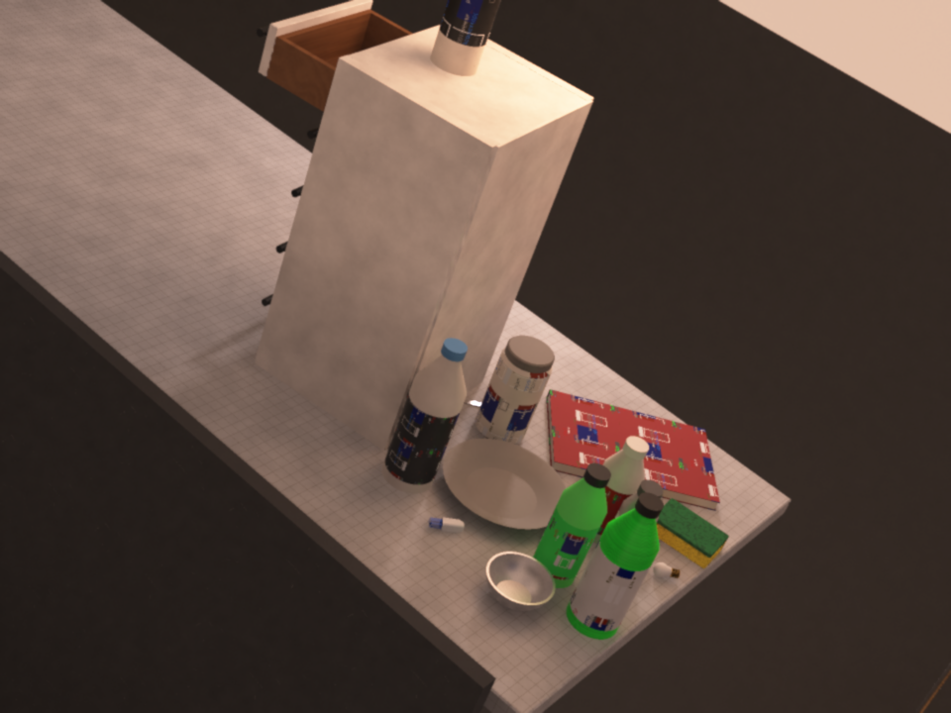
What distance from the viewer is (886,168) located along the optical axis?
17.978ft

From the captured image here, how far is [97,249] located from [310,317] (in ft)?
1.25

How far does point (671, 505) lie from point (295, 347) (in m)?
0.54

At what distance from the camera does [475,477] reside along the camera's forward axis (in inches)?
74.05

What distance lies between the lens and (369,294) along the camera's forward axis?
5.879 feet

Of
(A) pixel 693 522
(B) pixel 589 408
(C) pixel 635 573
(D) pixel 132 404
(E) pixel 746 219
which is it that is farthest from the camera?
(E) pixel 746 219

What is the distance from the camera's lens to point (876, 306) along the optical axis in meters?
4.52

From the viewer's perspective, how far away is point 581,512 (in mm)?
1698

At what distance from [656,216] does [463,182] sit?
296.2 cm

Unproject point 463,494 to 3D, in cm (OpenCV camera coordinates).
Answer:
(-1.6, 17.6, 183.5)

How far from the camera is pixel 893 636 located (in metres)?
3.23

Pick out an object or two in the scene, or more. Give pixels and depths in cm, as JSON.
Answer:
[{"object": "bowl", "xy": [519, 581], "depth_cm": 174.6}, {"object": "book", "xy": [606, 434], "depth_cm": 203.0}]

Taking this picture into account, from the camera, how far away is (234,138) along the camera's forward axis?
2.41 m

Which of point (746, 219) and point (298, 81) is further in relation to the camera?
point (746, 219)

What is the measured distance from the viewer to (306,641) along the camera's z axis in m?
1.48

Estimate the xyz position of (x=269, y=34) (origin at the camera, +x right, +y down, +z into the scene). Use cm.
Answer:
(-25.1, -39.3, 175.9)

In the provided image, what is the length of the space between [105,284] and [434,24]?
136.84 inches

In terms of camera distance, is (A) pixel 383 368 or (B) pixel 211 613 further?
(A) pixel 383 368
